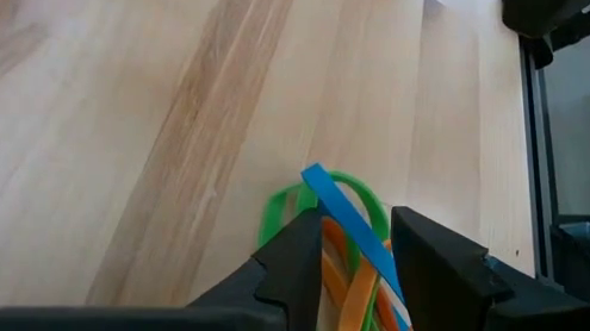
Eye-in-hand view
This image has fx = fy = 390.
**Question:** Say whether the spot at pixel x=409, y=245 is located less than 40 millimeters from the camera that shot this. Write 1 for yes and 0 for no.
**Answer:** 0

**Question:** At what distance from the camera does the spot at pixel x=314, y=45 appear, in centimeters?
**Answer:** 14.8 centimeters from the camera.

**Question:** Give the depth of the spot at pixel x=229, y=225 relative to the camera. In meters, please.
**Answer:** Maybe 0.111 meters.

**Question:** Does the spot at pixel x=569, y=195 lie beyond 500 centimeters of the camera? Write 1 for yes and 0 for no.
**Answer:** 0

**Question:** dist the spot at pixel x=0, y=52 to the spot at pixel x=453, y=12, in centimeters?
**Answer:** Approximately 21.0 centimeters.

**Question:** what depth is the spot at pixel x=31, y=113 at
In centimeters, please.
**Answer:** 9.4 centimeters from the camera.

